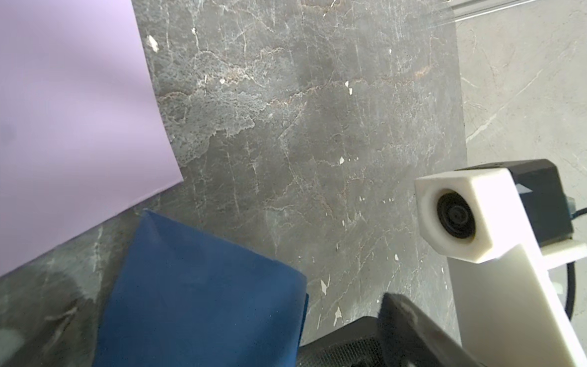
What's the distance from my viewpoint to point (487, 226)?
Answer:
132 mm
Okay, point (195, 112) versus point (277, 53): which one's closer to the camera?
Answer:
point (195, 112)
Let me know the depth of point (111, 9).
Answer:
95 mm
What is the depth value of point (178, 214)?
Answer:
121 mm
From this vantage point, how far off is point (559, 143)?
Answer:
627 mm
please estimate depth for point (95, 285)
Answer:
96 mm
